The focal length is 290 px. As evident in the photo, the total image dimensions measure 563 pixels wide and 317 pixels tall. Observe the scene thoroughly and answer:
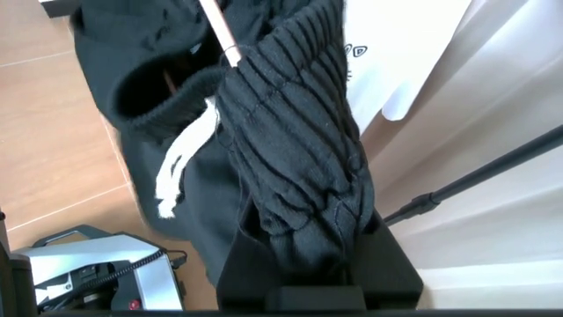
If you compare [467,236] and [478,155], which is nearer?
[478,155]

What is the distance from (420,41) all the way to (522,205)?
1.563 feet

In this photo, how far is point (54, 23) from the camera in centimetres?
152.2

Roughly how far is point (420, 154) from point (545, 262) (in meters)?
0.386

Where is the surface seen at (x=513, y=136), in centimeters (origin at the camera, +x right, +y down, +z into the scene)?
(48.2, -5.1, 57.5)

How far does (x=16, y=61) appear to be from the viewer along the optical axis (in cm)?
134.7

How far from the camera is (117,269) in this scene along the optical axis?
0.861 metres

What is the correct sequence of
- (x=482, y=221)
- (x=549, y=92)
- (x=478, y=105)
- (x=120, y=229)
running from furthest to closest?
1. (x=120, y=229)
2. (x=482, y=221)
3. (x=478, y=105)
4. (x=549, y=92)

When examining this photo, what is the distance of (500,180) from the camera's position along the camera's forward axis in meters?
0.662

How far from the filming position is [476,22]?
0.530 m

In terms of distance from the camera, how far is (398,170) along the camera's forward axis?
0.977 m

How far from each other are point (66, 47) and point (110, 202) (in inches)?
36.39

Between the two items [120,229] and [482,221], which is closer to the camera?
[482,221]

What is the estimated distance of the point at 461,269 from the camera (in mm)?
846

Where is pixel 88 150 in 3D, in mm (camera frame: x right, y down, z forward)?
(-860, -47, 1264)

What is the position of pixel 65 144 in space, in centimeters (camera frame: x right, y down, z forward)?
(-95.1, -7.0, 124.5)

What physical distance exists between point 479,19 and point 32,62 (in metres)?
1.816

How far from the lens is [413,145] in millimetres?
843

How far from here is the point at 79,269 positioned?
0.851 metres

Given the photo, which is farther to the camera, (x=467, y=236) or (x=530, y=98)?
(x=467, y=236)

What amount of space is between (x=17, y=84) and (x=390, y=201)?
1.732 metres

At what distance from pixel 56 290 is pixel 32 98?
0.949 metres

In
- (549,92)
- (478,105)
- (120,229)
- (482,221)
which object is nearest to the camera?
(549,92)
